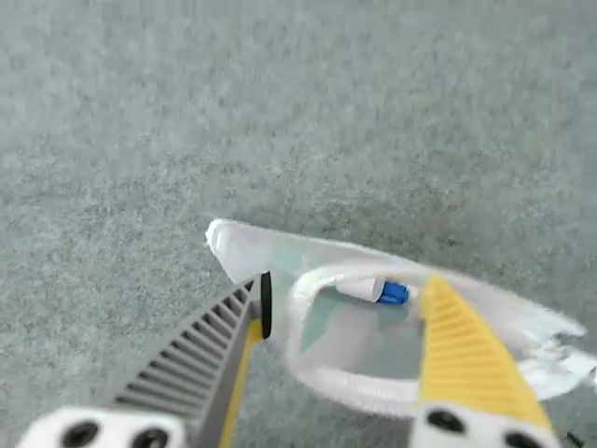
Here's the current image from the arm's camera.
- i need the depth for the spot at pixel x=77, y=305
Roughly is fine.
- 0.30 m
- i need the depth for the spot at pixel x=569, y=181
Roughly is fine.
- 0.39 m
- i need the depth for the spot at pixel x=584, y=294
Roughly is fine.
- 0.36 m
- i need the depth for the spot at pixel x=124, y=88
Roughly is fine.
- 0.34 m
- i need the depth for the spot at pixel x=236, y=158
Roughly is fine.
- 0.34 m
